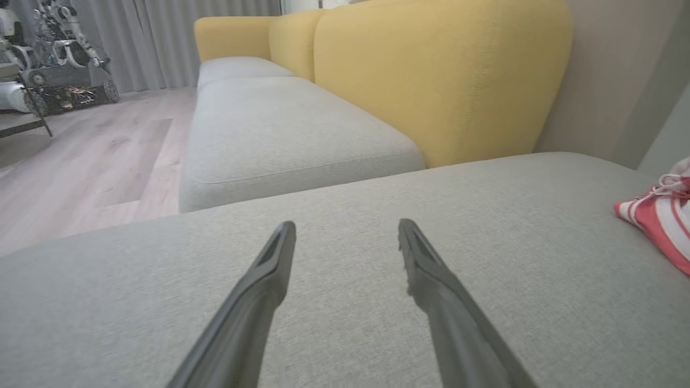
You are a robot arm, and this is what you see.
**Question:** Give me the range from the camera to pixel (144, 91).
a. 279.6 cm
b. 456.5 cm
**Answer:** a.

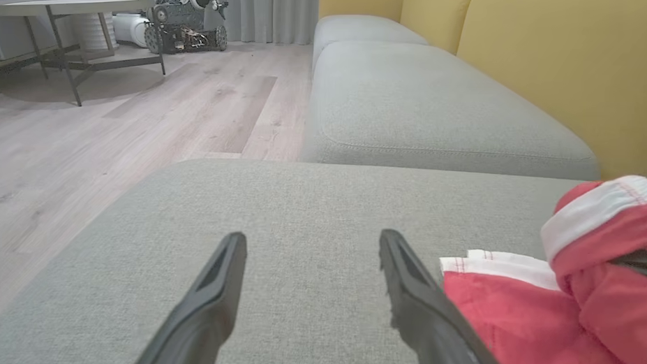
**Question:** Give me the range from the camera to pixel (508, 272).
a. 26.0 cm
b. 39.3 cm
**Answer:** a.

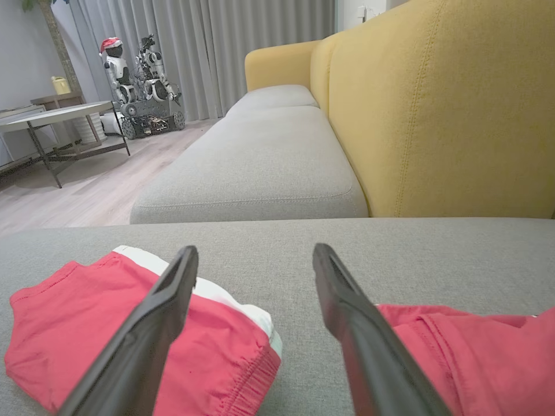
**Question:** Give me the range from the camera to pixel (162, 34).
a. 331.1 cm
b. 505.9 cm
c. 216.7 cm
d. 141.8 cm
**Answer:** a.

